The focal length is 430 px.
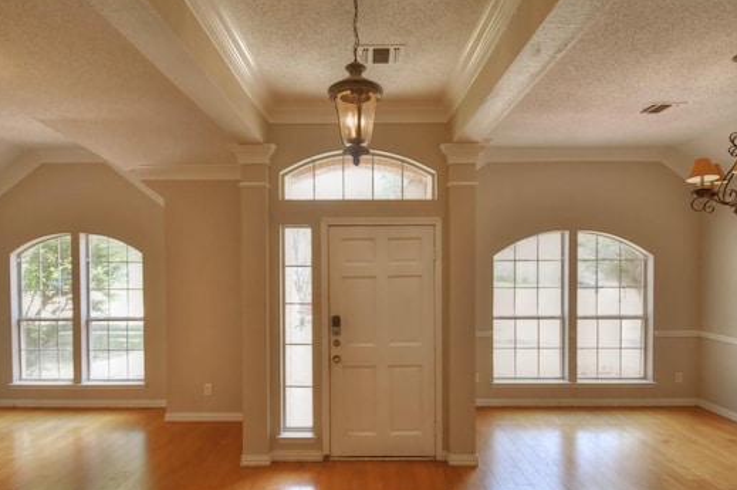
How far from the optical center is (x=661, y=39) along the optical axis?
2.60m

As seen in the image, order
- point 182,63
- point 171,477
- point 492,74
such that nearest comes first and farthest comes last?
point 182,63 < point 492,74 < point 171,477

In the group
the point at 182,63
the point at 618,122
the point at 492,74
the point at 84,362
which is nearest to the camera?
the point at 182,63

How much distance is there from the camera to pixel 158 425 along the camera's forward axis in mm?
4420

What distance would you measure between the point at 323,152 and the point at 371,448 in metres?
2.56

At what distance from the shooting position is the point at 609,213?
5.17 m

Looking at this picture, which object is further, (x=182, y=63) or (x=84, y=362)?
(x=84, y=362)

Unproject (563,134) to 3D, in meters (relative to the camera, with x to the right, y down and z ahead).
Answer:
(1.97, -1.12, 4.52)

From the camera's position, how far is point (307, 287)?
3.75 meters

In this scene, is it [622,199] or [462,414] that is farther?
[622,199]

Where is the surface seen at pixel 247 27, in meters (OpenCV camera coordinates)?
(-0.71, -1.26, 2.54)

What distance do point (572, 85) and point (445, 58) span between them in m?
1.04

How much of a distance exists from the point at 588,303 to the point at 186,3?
507 cm

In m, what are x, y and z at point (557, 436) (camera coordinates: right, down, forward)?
(1.82, 1.86, 4.17)

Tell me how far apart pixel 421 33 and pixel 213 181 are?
2.94 meters

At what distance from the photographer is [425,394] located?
12.1 feet

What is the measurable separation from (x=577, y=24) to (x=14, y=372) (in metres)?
6.45

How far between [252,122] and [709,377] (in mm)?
5635

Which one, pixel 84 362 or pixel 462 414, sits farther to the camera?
pixel 84 362

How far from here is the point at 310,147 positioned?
12.1 feet

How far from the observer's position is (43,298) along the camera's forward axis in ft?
16.6

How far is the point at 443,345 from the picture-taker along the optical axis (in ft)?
12.1

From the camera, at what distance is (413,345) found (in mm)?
3704
